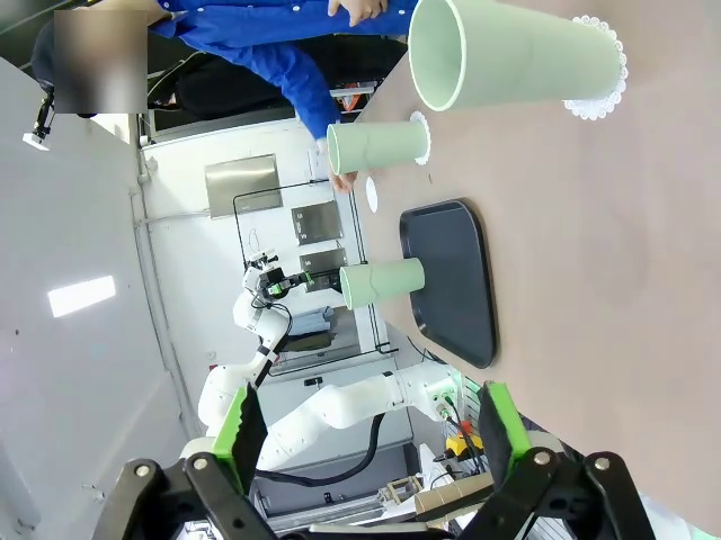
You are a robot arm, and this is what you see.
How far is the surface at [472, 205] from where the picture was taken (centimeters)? 56.6 centimeters.
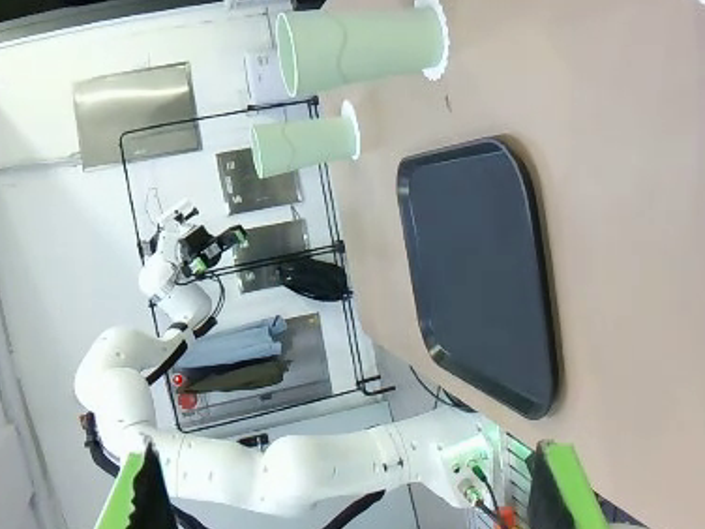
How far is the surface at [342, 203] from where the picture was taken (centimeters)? 125.6 centimeters.
